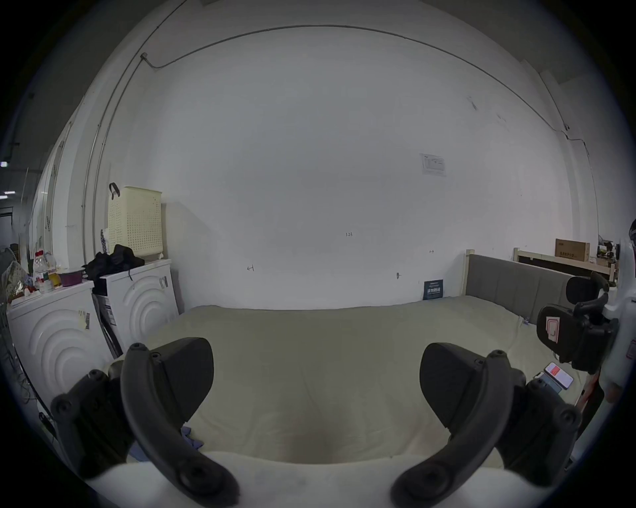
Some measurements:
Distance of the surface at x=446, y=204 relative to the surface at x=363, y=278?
0.83 meters
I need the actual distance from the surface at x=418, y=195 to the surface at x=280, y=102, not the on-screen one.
1.17 meters
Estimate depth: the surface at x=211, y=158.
1.07 meters
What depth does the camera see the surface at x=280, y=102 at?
1.03 meters
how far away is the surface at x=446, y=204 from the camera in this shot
1.14 meters
